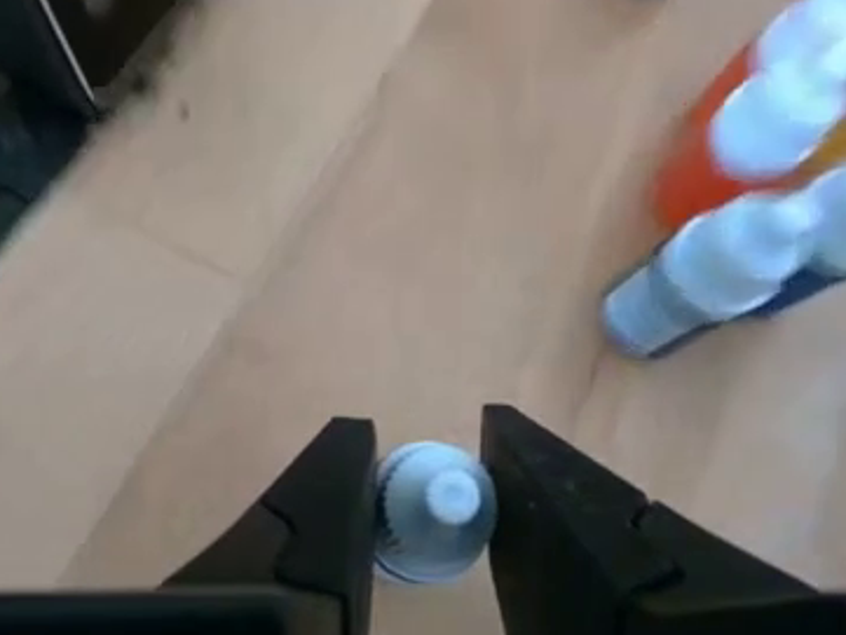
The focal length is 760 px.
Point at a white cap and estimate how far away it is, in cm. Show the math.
Position in the image: (434, 490)
Opposite edges: (435, 444), (435, 582)
Size in the image = 582 - 444 = 138 px
Real size ≈ 1.7 cm
Distance from the camera = focal length · real size / size in the image = 760 · 1.7 / 138 = 9.4 cm
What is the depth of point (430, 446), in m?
0.094
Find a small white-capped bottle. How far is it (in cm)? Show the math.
Position in the image: (720, 268)
Opposite edges: (689, 225), (734, 315)
Size in the image = √((734 - 689)² + (315 - 225)²) = 101 px
Real size ≈ 1.7 cm
Distance from the camera = focal length · real size / size in the image = 760 · 1.7 / 101 = 12.8 cm
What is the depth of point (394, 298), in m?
0.150
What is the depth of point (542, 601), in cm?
7.7
